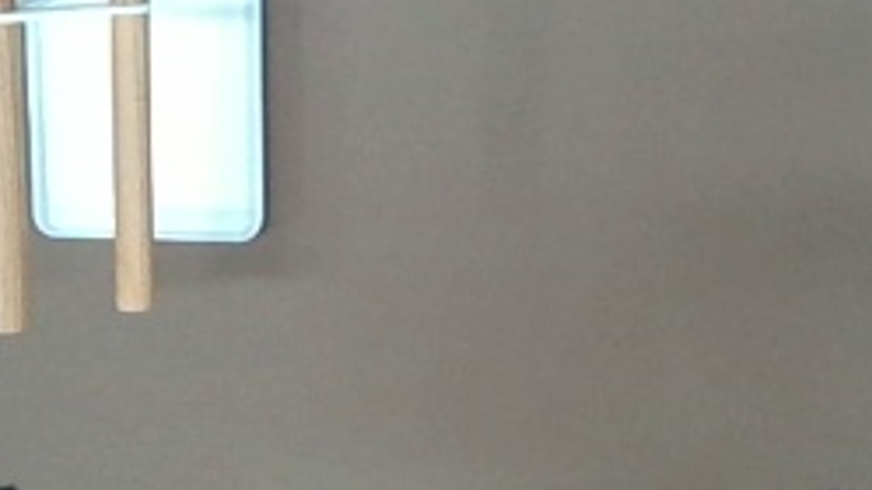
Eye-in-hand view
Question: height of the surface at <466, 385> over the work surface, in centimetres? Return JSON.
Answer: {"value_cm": 0.0}

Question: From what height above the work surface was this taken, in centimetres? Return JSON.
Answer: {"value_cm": 60.8}

